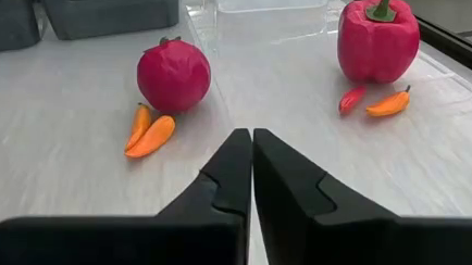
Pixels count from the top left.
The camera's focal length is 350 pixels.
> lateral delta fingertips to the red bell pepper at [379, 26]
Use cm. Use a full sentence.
In the left-right direction, the red bell pepper at [379, 26] is displaced from the claw by 13.6 cm right.
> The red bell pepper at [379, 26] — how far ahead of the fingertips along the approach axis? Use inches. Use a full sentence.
Looking down the gripper's axis, the fingertips are behind the red bell pepper at [379, 26] by 8.9 in.
